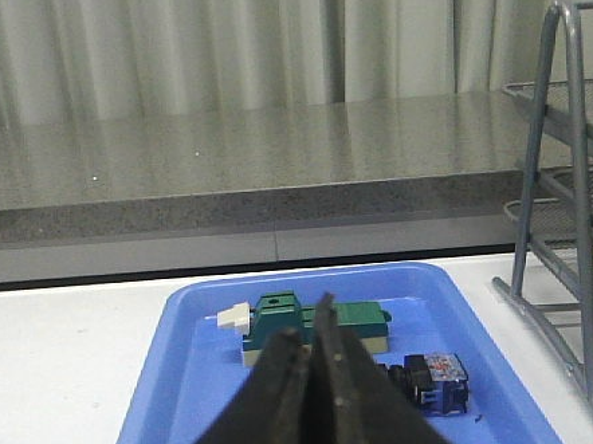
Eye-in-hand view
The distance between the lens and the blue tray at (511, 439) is 16.0 inches.
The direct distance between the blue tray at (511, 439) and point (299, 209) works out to 14.4 inches.
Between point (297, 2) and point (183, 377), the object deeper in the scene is point (297, 2).
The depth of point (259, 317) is 20.6 inches.
